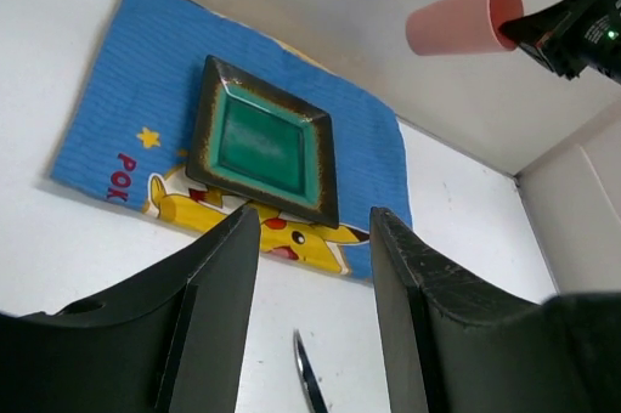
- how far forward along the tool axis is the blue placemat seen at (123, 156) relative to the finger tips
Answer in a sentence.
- Along the tool axis, the blue placemat sits beyond the tool tip by 23.2 cm.
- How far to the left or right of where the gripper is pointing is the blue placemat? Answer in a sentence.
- The horizontal offset in the image from the tool tip to the blue placemat is 20.6 cm to the left.
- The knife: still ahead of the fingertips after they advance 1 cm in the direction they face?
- Yep
